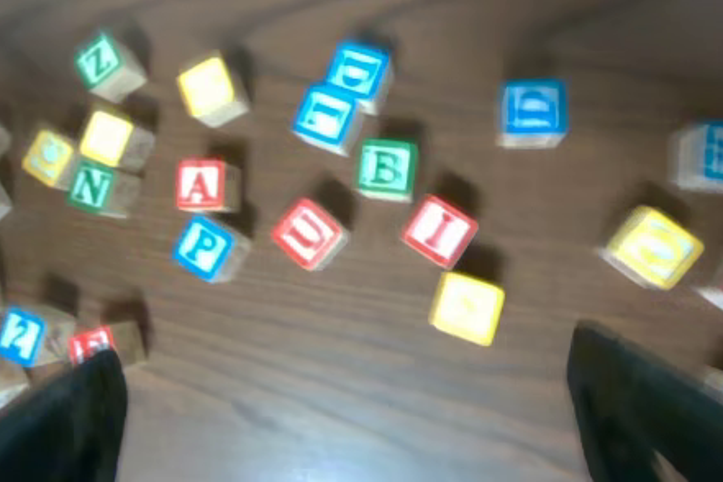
Operator: If the image were rotated 180 degrees, which side would the blue-edged block at x=535, y=113 be on, left or right?
Robot: left
Operator: If you push the yellow cube at x=469, y=300 sideways from its left side, as seen from the camera, does it move away from the gripper or toward the gripper?
Robot: away from the gripper
Operator: Splitting the image down the middle, would the right piece hold more or less of the blue-edged block at x=535, y=113 than the left piece?
Robot: more
